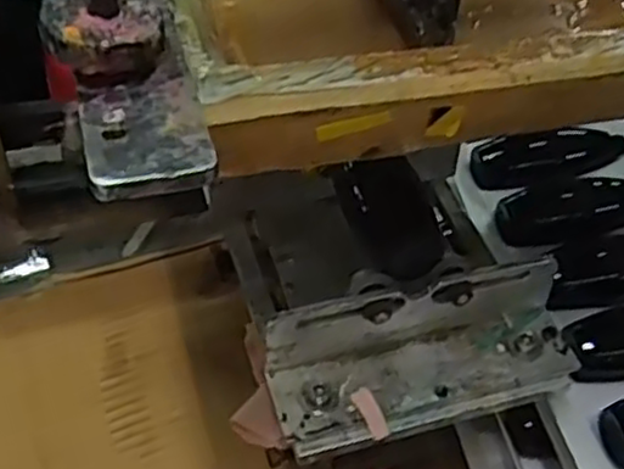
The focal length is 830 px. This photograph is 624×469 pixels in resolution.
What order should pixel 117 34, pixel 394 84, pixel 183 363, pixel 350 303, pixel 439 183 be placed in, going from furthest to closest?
pixel 183 363, pixel 439 183, pixel 350 303, pixel 394 84, pixel 117 34

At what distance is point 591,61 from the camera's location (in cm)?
26.5

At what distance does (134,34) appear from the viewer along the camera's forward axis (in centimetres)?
23.0

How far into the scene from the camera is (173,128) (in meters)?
0.223

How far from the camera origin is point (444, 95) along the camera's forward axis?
0.253 meters

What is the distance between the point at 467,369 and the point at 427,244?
60 mm

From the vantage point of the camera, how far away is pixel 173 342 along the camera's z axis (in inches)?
22.10

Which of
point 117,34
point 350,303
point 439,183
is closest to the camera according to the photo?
point 117,34

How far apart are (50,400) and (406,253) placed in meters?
0.277

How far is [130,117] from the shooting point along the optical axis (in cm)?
22.6

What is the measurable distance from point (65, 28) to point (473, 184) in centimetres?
35.3

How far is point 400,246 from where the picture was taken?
1.222 ft

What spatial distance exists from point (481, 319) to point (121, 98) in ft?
0.729

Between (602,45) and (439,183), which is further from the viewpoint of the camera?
(439,183)

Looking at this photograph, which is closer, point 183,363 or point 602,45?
point 602,45

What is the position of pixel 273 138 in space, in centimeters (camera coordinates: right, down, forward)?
(-1.1, -2.9, 24.9)

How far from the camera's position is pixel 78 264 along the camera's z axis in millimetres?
631

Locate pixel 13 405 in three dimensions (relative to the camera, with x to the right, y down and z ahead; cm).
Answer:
(-18.2, 10.5, 52.8)

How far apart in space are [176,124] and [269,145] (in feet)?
0.114

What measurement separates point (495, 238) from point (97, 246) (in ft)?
1.003

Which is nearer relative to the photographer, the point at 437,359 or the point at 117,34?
the point at 117,34

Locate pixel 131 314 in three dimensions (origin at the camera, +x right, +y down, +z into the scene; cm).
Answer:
(-12.2, 5.5, 58.0)

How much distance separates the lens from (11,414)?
1.717 ft
